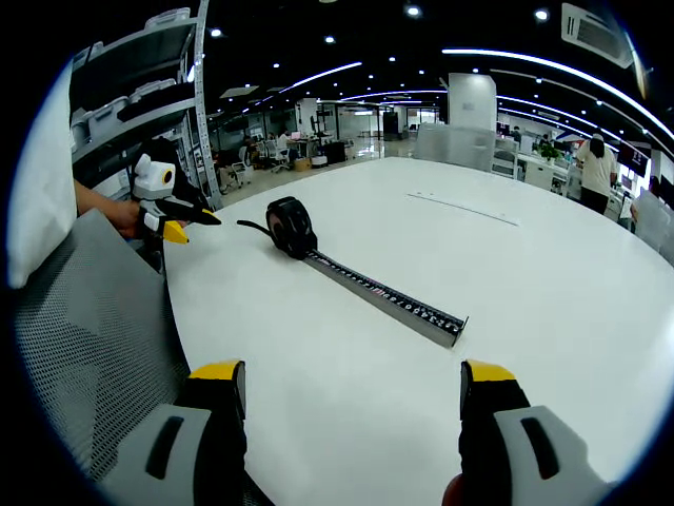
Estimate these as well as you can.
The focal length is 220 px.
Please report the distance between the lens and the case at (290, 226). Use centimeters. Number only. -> 31
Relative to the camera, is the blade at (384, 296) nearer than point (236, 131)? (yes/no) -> yes
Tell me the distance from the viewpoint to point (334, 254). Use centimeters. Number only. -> 35
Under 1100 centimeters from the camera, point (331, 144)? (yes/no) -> yes
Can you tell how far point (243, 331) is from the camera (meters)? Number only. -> 0.22
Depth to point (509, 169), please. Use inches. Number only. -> 78
